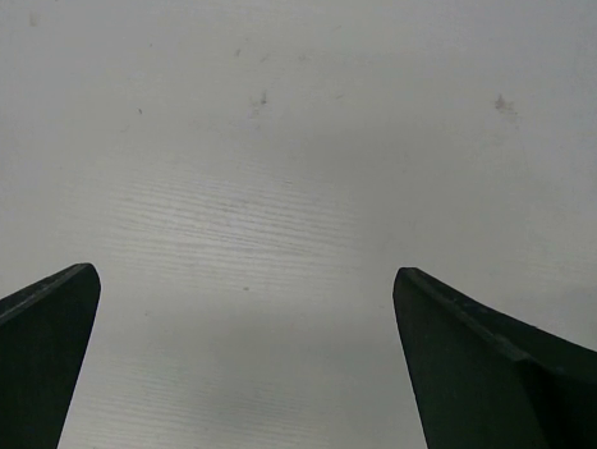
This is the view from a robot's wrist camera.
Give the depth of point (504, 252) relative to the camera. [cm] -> 39.3 cm.
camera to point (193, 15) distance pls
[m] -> 0.389 m.
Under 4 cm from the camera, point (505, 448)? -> No.
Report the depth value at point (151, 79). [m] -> 0.379 m.
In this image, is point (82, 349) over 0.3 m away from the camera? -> No.
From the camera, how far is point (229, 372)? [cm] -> 36.0 cm.
